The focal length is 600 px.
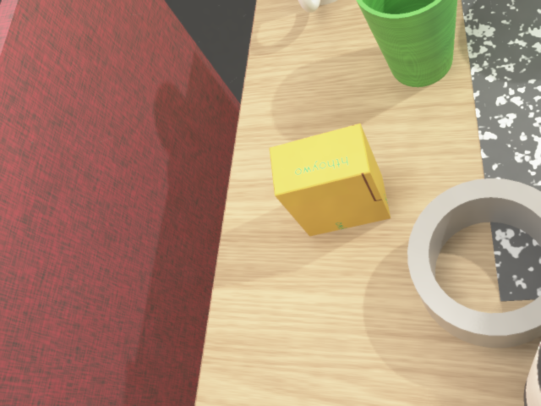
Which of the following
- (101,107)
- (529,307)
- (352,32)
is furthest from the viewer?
(101,107)

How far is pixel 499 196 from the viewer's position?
0.389m

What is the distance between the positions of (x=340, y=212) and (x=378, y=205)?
1.10 inches

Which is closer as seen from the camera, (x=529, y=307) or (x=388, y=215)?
(x=529, y=307)

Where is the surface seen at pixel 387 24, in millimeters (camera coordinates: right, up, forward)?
(80, 122, 410)

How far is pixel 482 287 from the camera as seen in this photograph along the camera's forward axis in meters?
0.419

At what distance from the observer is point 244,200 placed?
0.509 metres

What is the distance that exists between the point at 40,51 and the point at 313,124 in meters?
0.272

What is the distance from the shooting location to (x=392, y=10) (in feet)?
1.565

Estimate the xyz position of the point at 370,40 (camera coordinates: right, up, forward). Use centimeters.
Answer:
(8.8, 14.3, 52.6)

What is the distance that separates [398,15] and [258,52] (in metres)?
0.191

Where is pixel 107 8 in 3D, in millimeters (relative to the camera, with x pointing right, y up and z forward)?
(-182, 218, 670)

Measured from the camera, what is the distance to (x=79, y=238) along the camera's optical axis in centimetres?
61.9

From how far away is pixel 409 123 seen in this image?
0.484 metres

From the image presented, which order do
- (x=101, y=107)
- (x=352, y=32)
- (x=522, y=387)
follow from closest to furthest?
(x=522, y=387) < (x=352, y=32) < (x=101, y=107)

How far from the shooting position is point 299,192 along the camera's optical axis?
40.0 centimetres

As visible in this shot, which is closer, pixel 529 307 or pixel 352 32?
pixel 529 307

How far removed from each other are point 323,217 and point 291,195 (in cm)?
5.0

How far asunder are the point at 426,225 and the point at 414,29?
13.5cm

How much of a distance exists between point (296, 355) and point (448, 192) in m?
0.162

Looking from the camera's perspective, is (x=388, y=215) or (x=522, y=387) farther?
(x=388, y=215)

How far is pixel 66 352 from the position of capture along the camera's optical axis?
598mm

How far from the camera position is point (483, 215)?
0.421 metres
